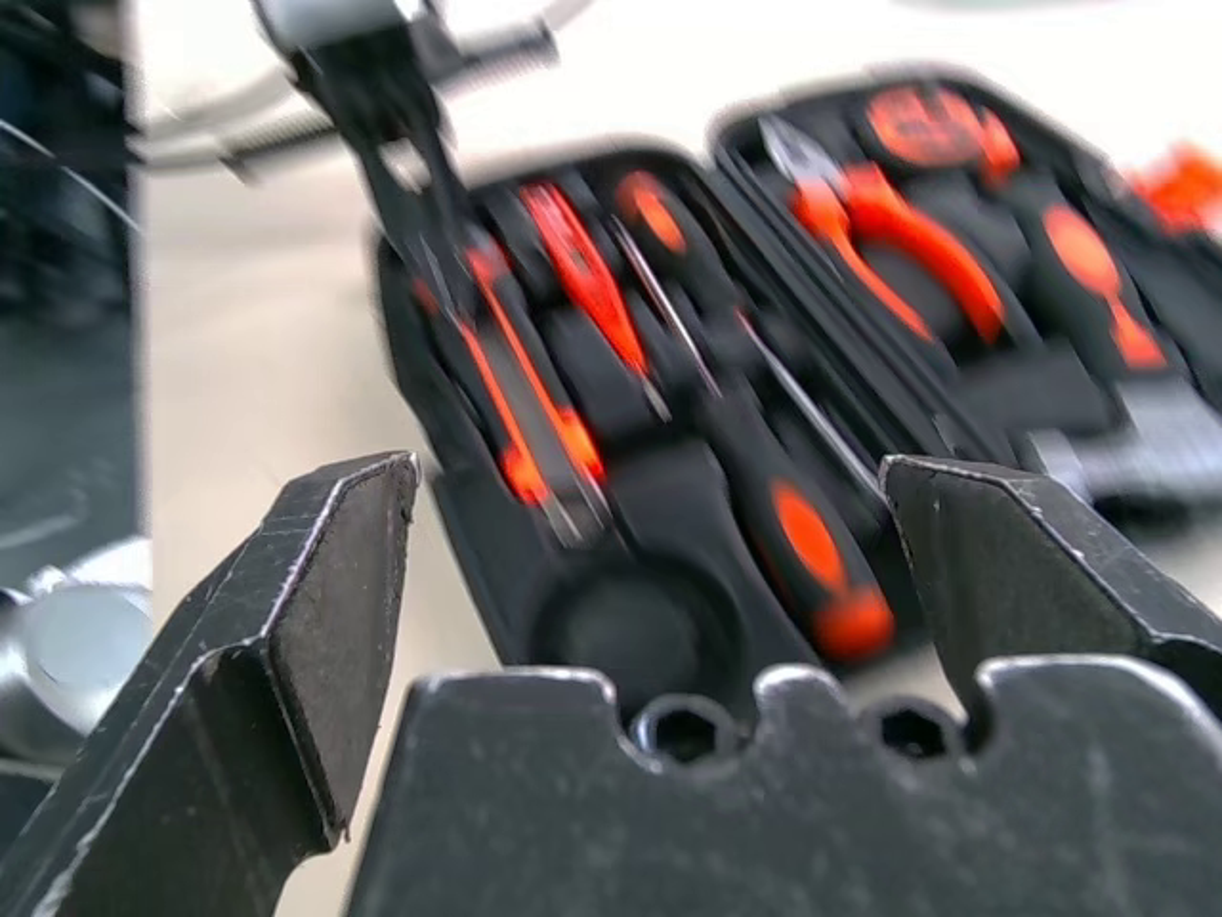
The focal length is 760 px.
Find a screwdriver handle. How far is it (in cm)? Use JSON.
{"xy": [812, 558], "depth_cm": 20.9}
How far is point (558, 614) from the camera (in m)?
0.212
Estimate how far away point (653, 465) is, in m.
0.239
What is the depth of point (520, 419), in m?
0.249
